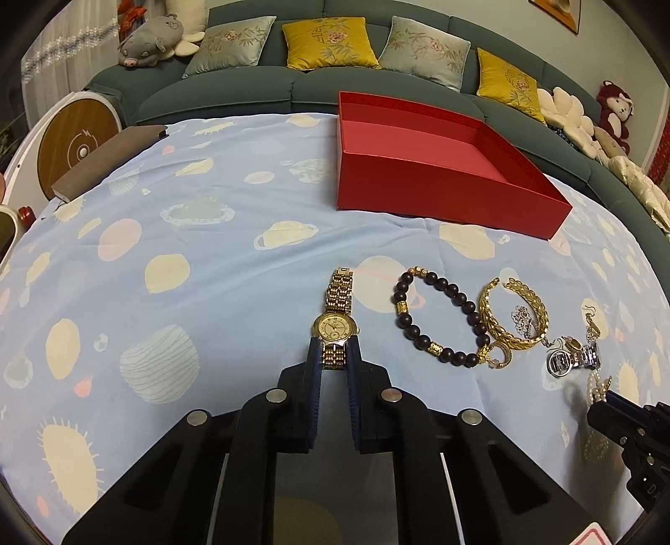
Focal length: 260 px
**What's the z-distance of pixel column 243, row 105 from the camera? (in m)**
0.713

**What's the z-distance of pixel column 363, row 180 from the camera? (in m)**
0.176

**What's the z-distance of pixel column 286, row 113 from the camera? (in m)**
0.758

**What's the z-distance of pixel column 438, row 318 from the camera? (in m)**
0.146

**What's the z-distance of pixel column 496, row 323 from the camera? (in m)**
0.139

**What's the z-distance of pixel column 360, row 139 from the camera? (in m)**
0.295

